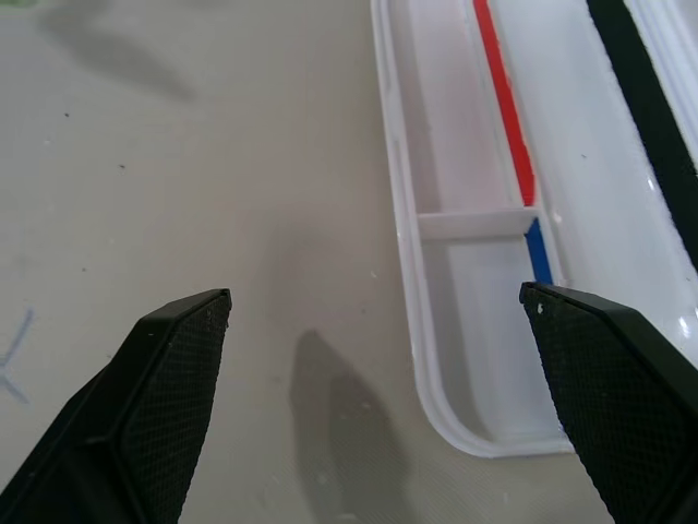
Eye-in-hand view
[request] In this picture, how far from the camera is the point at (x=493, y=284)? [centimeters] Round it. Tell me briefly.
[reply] Around 12 centimeters.
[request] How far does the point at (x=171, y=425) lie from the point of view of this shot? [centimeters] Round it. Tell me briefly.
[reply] Roughly 7 centimeters from the viewpoint.
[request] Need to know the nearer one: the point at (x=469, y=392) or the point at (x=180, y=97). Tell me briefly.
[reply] The point at (x=469, y=392), by the look of it.
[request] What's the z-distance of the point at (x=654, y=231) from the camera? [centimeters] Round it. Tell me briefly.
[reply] The camera is 12 centimeters from the point at (x=654, y=231).
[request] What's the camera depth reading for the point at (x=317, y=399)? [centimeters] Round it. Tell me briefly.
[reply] Maybe 11 centimeters.
